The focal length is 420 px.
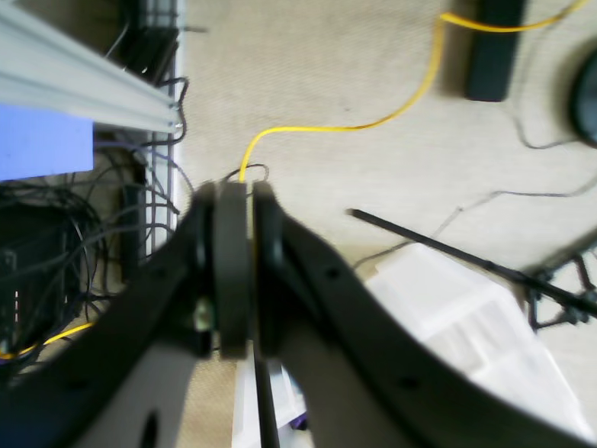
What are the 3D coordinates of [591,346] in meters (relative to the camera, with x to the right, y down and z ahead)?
(0.661, 0.280, 1.033)

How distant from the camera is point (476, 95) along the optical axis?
0.854 meters

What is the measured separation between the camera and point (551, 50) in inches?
34.84

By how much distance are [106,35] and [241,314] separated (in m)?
0.828

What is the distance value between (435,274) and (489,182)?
0.270 m

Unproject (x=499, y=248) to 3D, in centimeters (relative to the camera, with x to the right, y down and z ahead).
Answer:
(42.5, 5.3, 95.4)

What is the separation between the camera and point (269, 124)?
2.729ft

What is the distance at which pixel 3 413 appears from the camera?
4.7 centimetres

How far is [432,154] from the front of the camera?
892 millimetres

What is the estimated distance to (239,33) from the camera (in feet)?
2.591

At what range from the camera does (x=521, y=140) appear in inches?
35.90

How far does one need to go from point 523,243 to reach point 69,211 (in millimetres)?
950

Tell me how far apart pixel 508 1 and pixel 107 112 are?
30.82 inches

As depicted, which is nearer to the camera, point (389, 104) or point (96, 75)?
point (96, 75)

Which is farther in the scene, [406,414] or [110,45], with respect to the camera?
[110,45]

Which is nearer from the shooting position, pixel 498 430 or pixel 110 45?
pixel 498 430

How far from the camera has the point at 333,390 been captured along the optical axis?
0.071 meters

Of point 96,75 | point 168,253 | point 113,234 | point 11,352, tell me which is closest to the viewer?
point 168,253

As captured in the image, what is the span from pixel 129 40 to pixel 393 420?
32.20 inches

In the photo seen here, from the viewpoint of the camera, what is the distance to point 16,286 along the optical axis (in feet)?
1.959

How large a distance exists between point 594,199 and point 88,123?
3.337 ft

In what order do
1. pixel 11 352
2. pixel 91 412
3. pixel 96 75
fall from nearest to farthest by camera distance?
pixel 91 412 → pixel 96 75 → pixel 11 352

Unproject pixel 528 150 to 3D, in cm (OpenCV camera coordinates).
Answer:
(46.3, -14.8, 91.9)
